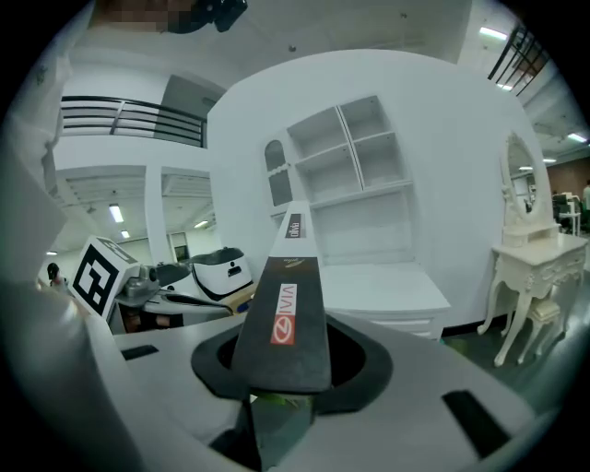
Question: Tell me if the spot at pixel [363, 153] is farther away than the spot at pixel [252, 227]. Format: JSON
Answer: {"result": false}

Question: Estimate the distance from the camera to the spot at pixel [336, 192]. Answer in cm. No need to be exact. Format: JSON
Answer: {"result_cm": 104}

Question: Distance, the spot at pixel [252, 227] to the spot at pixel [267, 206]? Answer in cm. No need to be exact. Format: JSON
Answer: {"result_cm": 61}

